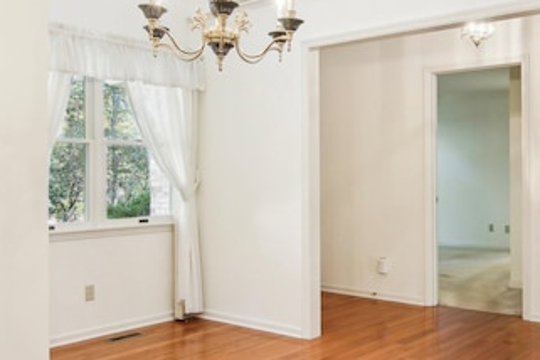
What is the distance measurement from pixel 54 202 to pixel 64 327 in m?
0.97

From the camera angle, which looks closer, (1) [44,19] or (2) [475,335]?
(1) [44,19]

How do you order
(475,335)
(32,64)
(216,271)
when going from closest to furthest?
(32,64) < (475,335) < (216,271)

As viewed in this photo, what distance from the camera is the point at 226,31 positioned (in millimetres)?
2832

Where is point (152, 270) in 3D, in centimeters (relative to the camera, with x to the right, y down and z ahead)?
(-101, 79, 534)

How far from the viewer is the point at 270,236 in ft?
16.2

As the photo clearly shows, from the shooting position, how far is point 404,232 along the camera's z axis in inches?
230

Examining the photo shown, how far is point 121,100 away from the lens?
523 cm

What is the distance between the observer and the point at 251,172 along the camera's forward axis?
5.08 meters

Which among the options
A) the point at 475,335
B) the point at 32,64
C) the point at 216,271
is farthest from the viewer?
the point at 216,271

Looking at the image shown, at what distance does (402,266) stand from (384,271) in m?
0.23

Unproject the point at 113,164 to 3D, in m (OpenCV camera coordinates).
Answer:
(-1.30, -0.13, 5.21)

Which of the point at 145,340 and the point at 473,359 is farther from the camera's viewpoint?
the point at 145,340

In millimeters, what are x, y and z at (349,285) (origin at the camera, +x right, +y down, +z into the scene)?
(871, 1143, 6372)

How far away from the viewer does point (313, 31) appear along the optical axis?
4.61 m

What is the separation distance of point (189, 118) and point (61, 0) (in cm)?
136

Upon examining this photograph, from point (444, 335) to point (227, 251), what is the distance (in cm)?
198

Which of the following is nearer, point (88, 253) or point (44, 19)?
point (44, 19)

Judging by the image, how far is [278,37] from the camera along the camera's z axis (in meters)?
2.83

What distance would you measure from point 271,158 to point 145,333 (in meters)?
1.76

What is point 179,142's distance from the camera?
5346 mm

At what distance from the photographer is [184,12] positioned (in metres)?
5.56

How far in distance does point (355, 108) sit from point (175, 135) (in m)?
2.02
